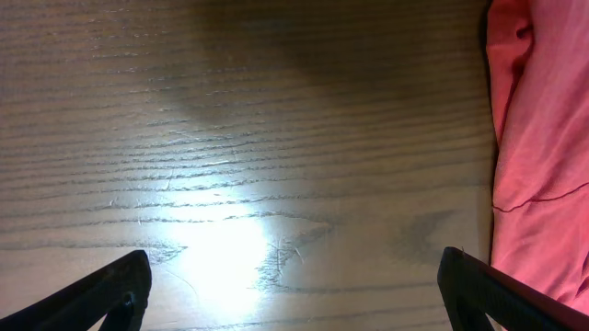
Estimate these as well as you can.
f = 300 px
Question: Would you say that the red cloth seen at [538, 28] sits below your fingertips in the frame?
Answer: No

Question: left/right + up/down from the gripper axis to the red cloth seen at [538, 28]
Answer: 11.2 cm right, 7.2 cm up

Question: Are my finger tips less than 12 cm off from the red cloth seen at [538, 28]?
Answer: No

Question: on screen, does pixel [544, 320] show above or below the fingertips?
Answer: Below

